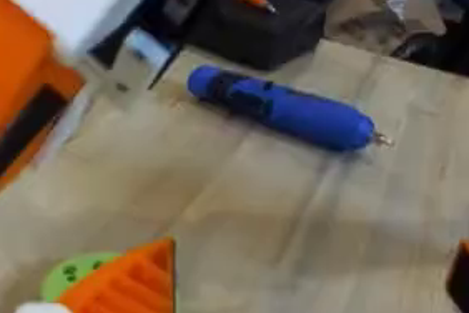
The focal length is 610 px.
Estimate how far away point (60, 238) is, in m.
0.452
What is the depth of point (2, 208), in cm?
47.1
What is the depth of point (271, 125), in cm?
64.1
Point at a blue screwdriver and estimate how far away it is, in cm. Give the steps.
Position in the image: (303, 115)
Endpoints: (188, 77), (390, 144)
Apparent span = √((390 - 188)² + (144 - 77)²) = 213 px
Real span ≈ 23.3 cm
Depth = focal length · real span / apparent span = 610 · 23.3 / 213 = 66.7 cm
